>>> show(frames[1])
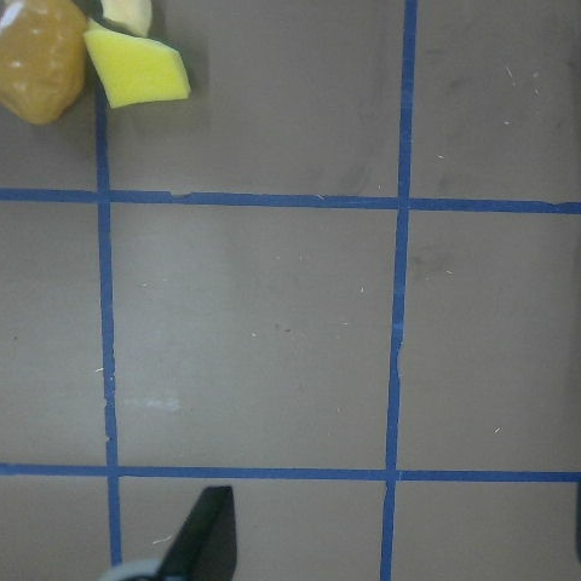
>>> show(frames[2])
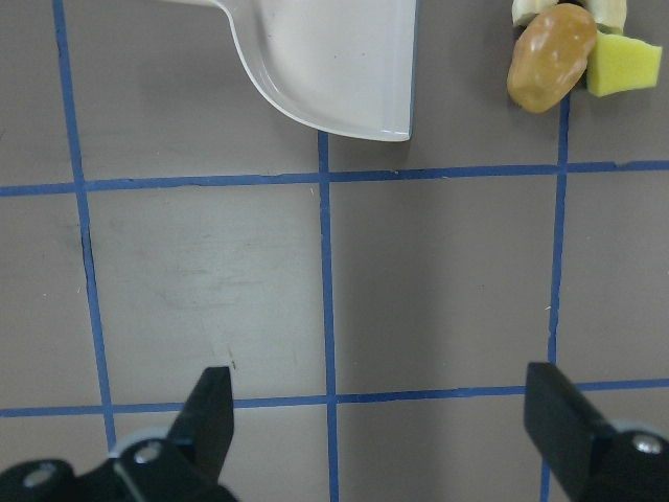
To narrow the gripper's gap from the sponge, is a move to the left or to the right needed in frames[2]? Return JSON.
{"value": "right"}
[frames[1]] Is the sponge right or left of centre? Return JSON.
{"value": "left"}
